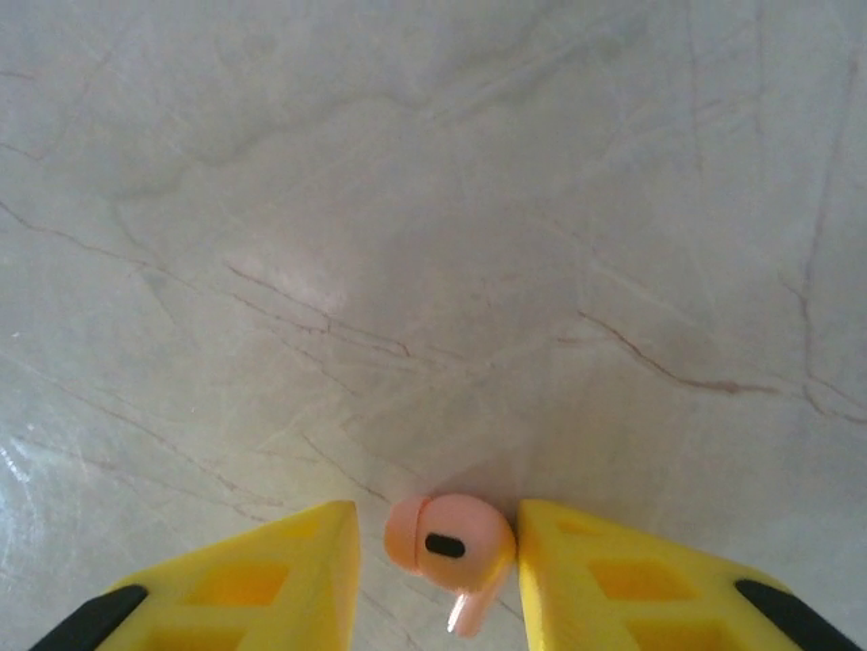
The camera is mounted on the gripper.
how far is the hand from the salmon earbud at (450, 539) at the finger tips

My estimate: 0.2 inches.

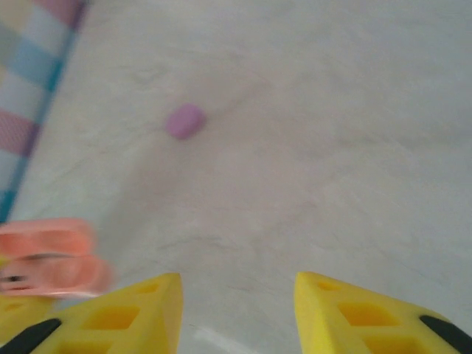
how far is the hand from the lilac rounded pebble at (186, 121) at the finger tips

My estimate: 14.4 inches.

